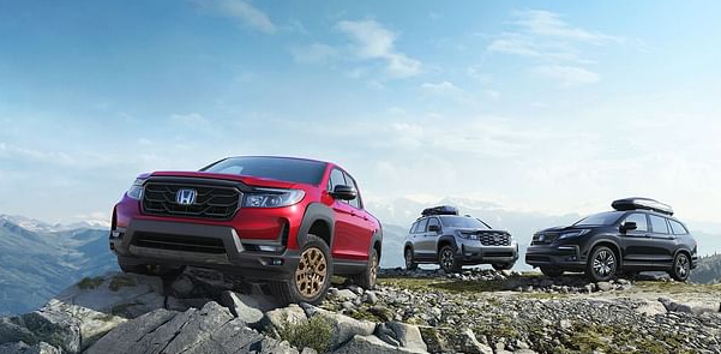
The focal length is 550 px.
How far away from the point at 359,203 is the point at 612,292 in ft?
22.9

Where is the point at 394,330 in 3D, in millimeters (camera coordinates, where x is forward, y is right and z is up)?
(5951, 368, -1683)

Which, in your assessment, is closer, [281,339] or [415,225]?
[281,339]

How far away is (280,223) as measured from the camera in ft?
21.6

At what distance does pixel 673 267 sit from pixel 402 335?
12.8m

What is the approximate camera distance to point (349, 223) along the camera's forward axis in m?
8.57

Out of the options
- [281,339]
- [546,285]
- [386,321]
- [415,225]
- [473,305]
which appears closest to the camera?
[281,339]

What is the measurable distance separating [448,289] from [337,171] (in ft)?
17.7

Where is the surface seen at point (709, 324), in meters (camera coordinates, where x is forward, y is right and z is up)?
(7.49, 4.91, -2.08)

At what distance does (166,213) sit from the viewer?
6.81m

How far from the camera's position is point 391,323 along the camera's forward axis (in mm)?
6070

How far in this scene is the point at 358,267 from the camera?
9012 millimetres

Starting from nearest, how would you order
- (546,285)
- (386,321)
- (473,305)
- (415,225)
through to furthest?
1. (386,321)
2. (473,305)
3. (546,285)
4. (415,225)

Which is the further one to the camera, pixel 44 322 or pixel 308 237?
pixel 308 237

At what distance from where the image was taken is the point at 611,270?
13.9m

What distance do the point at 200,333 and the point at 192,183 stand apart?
6.38ft

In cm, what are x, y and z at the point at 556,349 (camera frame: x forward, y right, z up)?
(612, 223, -197)

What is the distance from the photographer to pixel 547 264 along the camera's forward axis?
45.9 ft

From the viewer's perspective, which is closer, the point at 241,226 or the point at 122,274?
the point at 241,226

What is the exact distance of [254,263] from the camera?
641 cm

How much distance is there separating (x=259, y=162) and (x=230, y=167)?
44cm

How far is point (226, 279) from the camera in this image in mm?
8142

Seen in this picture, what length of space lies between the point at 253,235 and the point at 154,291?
2057mm
